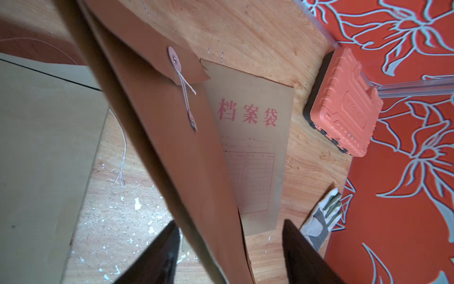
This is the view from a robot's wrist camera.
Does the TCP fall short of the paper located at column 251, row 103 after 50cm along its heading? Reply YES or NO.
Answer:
NO.
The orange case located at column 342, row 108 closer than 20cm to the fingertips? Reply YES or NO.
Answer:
NO.
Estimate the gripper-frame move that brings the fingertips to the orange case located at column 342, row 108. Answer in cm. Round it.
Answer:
29cm to the right, 3cm down, 33cm forward.
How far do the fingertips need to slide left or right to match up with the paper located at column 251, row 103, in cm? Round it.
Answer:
5cm to the right.
